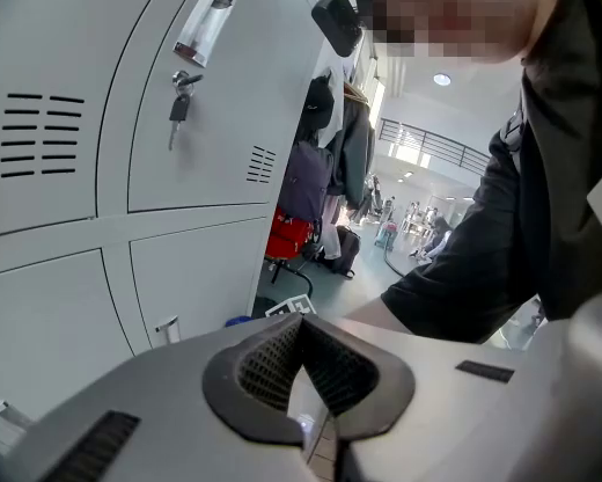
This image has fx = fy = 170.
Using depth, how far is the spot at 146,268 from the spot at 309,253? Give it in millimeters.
Approximately 1162 millimeters.
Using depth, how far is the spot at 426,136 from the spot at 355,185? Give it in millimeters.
Approximately 5000 millimeters.
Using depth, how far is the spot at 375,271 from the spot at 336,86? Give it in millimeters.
Approximately 1740 millimeters.
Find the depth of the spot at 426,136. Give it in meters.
3.839 meters.
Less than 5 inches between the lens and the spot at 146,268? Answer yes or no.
No
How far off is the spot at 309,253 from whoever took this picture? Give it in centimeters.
It's 130.5 centimeters away.
